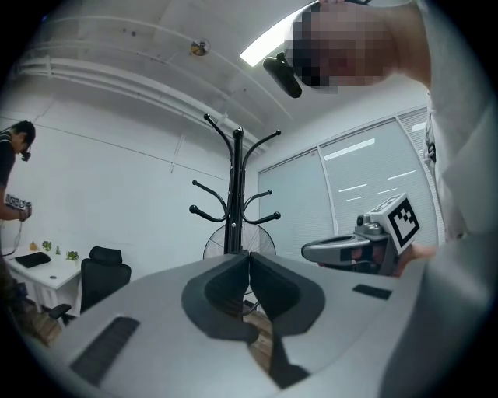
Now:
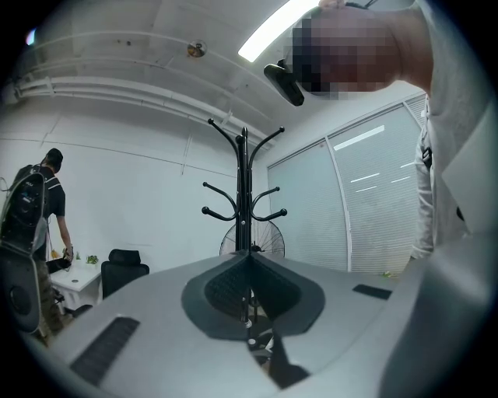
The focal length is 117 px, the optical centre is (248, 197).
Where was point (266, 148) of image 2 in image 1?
[258, 153]
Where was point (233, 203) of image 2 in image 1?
[223, 204]
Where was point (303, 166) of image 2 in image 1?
[293, 173]
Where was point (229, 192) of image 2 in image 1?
[220, 192]
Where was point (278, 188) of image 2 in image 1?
[270, 192]
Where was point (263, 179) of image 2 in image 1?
[253, 183]
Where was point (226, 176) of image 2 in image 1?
[216, 177]
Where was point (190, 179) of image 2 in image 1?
[179, 178]
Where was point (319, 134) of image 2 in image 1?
[311, 142]
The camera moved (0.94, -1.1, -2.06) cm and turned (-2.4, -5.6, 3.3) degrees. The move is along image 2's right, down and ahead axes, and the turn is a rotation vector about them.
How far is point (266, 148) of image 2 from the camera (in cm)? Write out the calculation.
In image 1: (258, 153)
Lens distortion: small
With the camera's turn undone = (258, 153) rotated by (2.4, 5.6, -3.3) degrees = (267, 146)
Parallax in y = 146 − 148 = -2 px, too small to triangulate
Depth by eye ≈ 203.4 cm
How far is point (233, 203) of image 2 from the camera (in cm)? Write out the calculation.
In image 1: (223, 204)
Lens distortion: small
With the camera's turn undone = (223, 204) rotated by (2.4, 5.6, -3.3) degrees = (235, 200)
Parallax in y = 200 − 203 = -3 px, too small to triangulate
Depth by eye ≈ 40.9 cm
